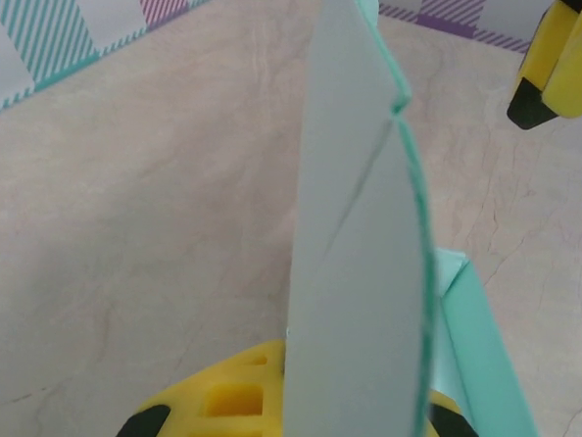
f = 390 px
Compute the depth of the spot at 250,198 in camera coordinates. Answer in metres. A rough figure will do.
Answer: 0.32 m from the camera.
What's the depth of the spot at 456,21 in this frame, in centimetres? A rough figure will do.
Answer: It's about 57 cm away.
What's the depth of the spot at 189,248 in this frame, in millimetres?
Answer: I'd say 286 mm.
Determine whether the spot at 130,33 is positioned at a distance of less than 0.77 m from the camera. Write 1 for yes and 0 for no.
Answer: 1
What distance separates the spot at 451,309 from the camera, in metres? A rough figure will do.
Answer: Looks like 0.23 m.
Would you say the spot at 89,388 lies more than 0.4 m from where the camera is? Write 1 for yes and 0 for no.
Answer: 0
